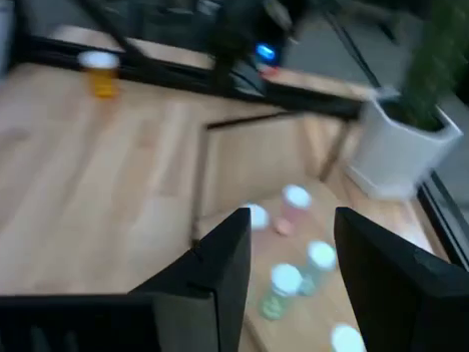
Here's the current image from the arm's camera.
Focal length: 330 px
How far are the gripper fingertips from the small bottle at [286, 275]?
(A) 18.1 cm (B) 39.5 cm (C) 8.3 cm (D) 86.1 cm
A
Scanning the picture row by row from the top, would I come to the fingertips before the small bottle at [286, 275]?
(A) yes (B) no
A
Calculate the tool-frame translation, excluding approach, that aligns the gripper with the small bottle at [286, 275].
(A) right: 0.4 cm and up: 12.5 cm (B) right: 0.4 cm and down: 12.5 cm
B
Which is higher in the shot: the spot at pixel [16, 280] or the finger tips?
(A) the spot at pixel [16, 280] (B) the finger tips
B
